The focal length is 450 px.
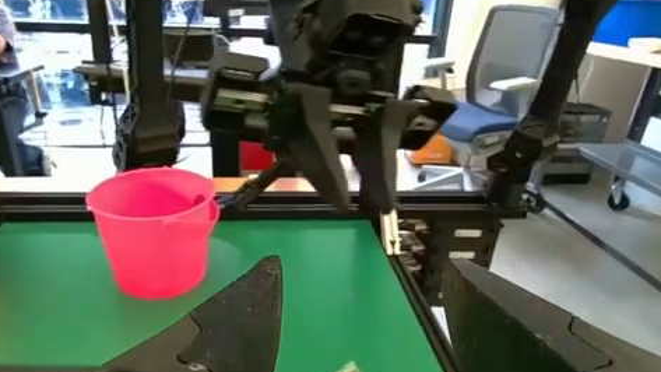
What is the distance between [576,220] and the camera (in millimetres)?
2688

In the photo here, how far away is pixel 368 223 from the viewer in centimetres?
74.4

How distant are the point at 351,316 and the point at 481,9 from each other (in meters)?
3.295

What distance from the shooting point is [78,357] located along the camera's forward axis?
427mm

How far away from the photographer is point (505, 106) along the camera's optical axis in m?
2.717

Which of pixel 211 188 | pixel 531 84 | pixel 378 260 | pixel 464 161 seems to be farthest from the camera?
pixel 464 161

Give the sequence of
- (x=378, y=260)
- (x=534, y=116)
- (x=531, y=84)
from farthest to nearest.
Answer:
1. (x=531, y=84)
2. (x=534, y=116)
3. (x=378, y=260)

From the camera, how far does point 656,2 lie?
6.683ft

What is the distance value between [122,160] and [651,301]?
2.290 metres

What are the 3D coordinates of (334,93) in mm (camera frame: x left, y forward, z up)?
(-2, 304, 62)

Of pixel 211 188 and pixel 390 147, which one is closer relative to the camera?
pixel 390 147

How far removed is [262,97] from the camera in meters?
0.286

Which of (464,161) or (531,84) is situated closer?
(531,84)

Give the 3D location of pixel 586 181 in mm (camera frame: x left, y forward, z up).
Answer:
(-1766, 3210, 32)

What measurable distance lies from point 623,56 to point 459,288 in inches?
91.59

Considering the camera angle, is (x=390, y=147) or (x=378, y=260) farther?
(x=378, y=260)

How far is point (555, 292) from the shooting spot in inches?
80.45

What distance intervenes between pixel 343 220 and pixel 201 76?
51.8 centimetres

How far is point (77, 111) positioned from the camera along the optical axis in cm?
336.7

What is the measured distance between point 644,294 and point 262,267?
8.197 feet

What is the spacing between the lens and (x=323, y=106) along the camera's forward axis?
0.280 m

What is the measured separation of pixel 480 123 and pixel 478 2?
1.198 m

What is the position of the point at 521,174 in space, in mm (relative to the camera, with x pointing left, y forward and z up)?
(-315, 764, 19)
